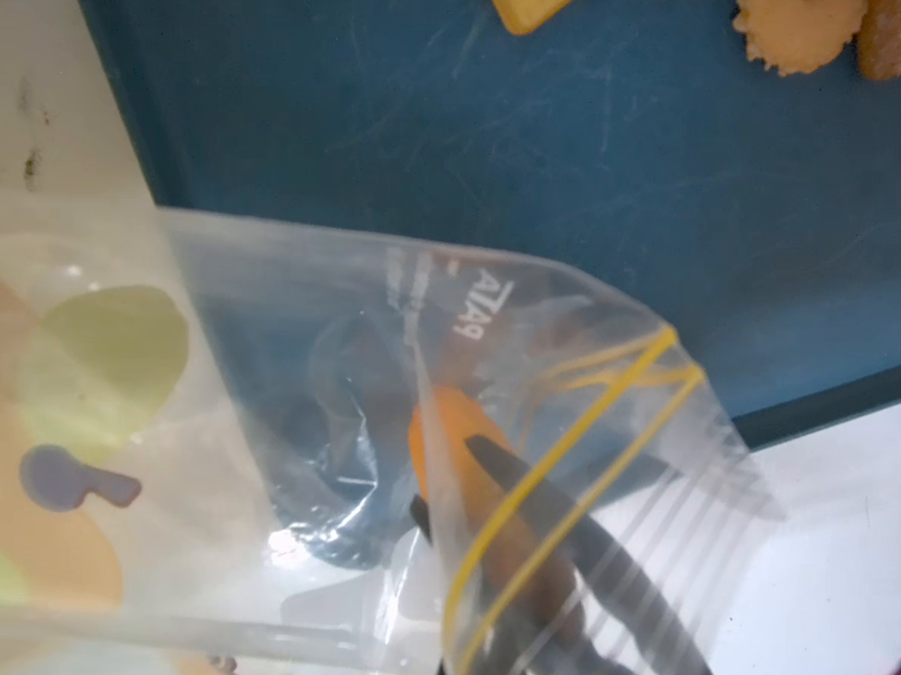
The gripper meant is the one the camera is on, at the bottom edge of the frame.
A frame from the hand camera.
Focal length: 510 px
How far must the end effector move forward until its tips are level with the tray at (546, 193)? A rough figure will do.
4 inches
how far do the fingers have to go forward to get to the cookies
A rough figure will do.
5 inches
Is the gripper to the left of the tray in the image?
Yep
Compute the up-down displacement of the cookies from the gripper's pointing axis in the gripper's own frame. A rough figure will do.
Up by 4 inches
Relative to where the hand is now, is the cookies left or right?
Right
